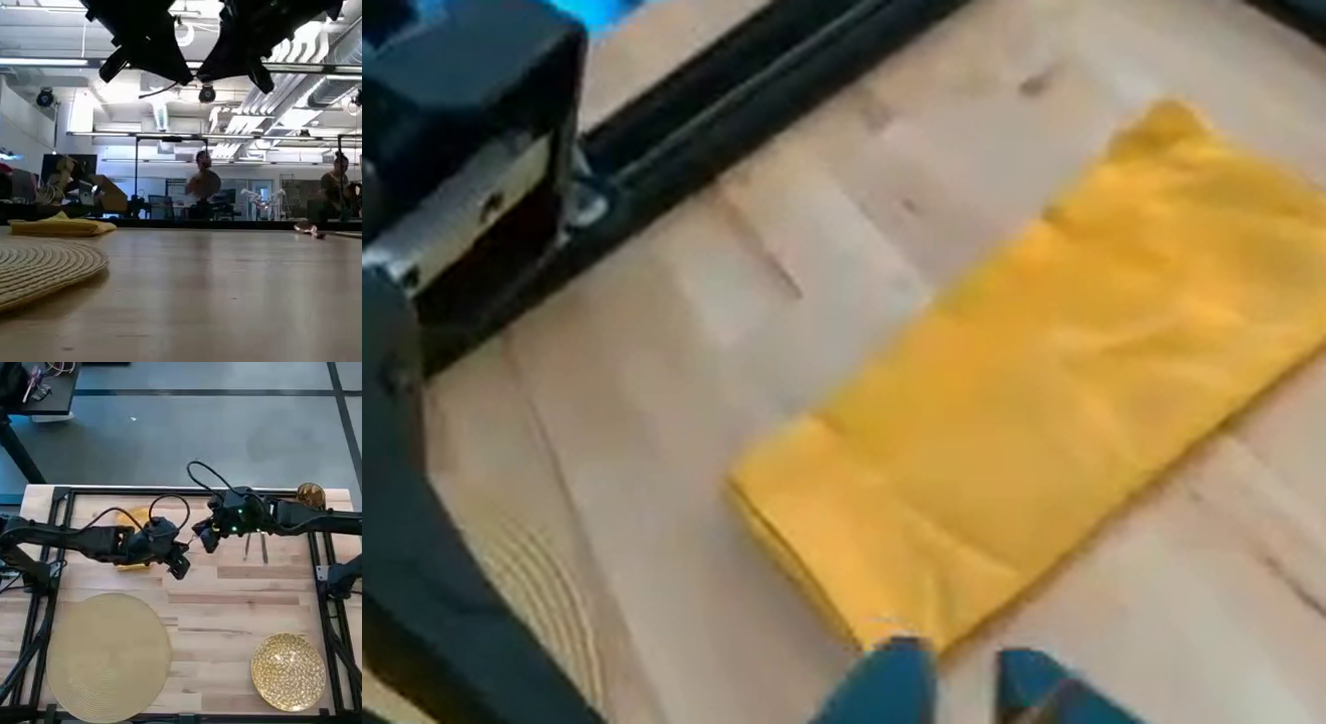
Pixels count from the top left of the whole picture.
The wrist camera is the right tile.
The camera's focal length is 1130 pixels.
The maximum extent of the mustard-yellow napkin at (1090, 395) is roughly 9.1 inches.
